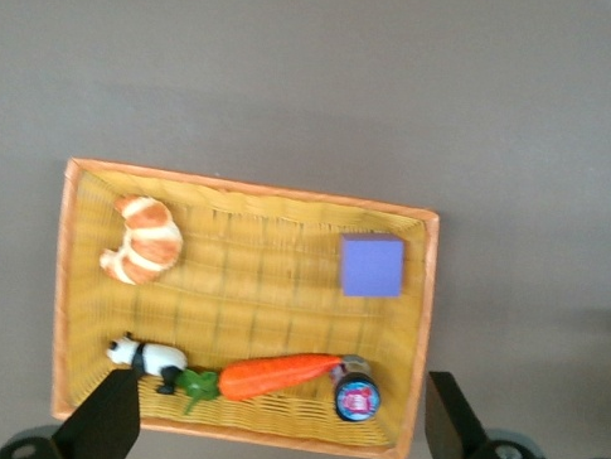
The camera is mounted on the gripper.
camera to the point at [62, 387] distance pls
Seen from the camera, the point at [62, 387] lies at a depth of 0.535 metres.
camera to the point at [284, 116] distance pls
Seen from the camera, the point at [284, 116] lies at a depth of 0.565 metres.
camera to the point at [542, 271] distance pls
Seen from the camera, the point at [542, 271] lies at a depth of 0.592 metres.
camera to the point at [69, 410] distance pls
Seen from the camera, the point at [69, 410] lies at a depth of 0.537 metres.
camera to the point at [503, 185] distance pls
Seen from the camera, the point at [503, 185] lies at a depth of 0.579 metres.
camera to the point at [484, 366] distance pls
Seen from the camera, the point at [484, 366] lies at a depth of 0.605 metres.
